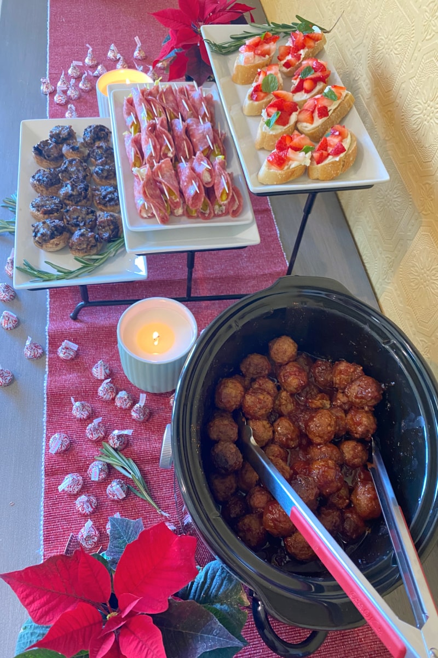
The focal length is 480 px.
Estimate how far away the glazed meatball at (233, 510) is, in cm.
66.7
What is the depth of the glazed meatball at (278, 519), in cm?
62.7
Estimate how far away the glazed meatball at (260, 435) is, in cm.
71.5
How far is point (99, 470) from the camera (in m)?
0.840
